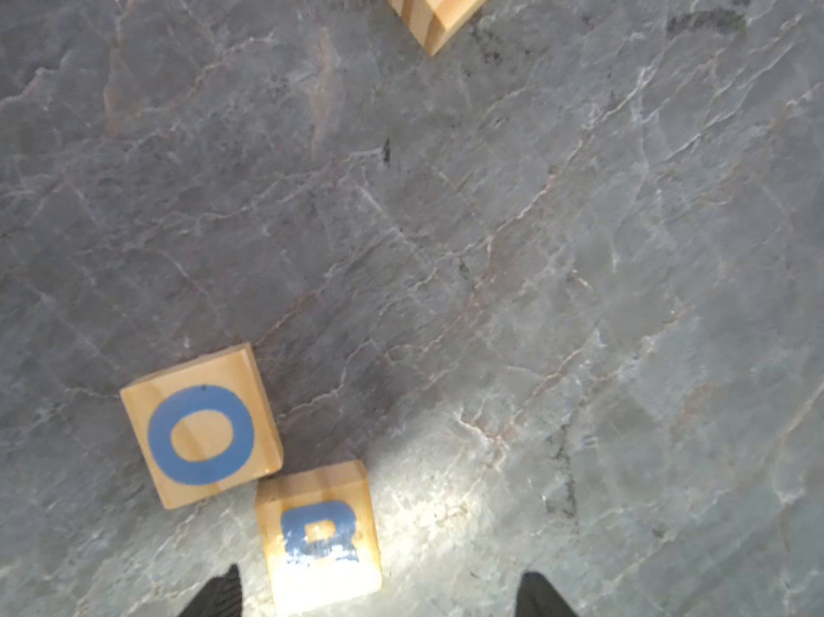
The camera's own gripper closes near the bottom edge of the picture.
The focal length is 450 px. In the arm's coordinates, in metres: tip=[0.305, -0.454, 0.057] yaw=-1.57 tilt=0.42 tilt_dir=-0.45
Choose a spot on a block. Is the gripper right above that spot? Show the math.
Block: at (313, 507)
Spot straight below the gripper: (347, 544)
Error right in the picture: about -0.009 m
Error up in the picture: about 0.010 m
Picture right, in the arm's axes = (cos(yaw), sin(yaw)) = (cos(-1.57), sin(-1.57)) = (0.001, -1.000)
Picture up, in the arm's axes = (-sin(yaw), cos(yaw)) = (1.000, 0.001)
Move = error right * picture right + error up * picture up = -0.009 * (0.001, -1.000) + 0.010 * (1.000, 0.001) = (0.010, 0.009) m
Target = tip + move = (0.305, -0.454) + (0.010, 0.009) = (0.315, -0.445) m
Length of the move = sqrt(0.010^2 + 0.009^2) = 0.013 m
Lined up (within 0.02 m)? 0.013 < 0.02, so yes
